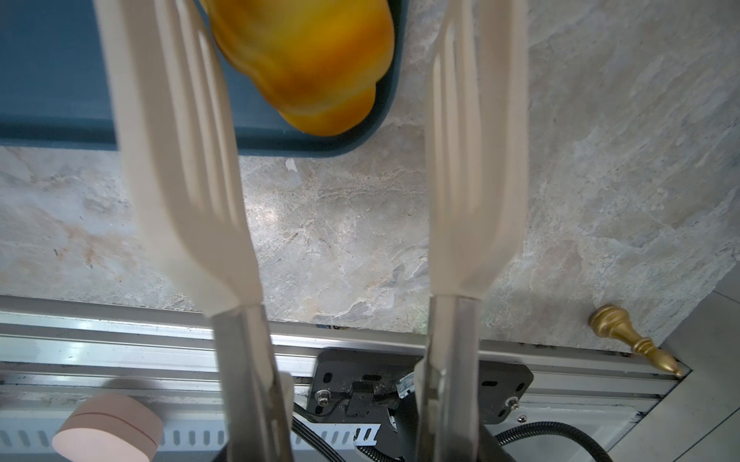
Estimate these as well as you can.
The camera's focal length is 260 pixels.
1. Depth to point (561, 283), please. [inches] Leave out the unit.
8.2
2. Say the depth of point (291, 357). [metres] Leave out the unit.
0.197
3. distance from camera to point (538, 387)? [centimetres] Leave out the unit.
20.9
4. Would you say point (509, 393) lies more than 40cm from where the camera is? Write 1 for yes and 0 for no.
0
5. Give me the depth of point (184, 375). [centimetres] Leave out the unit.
19.1
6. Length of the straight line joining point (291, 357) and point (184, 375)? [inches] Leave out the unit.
3.1
